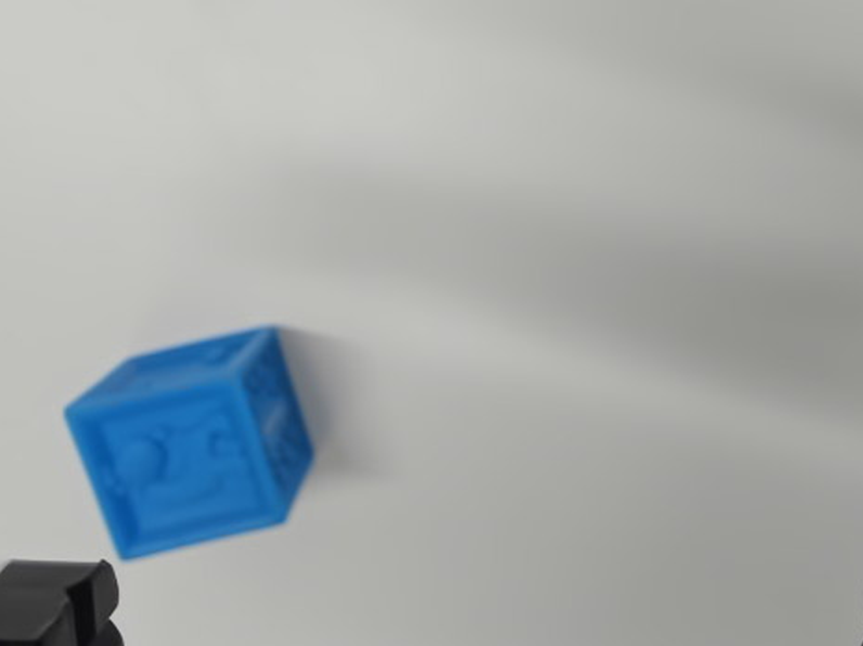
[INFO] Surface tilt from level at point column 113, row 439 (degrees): 14 degrees
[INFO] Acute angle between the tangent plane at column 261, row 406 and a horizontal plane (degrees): 90 degrees
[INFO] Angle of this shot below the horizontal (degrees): 75 degrees
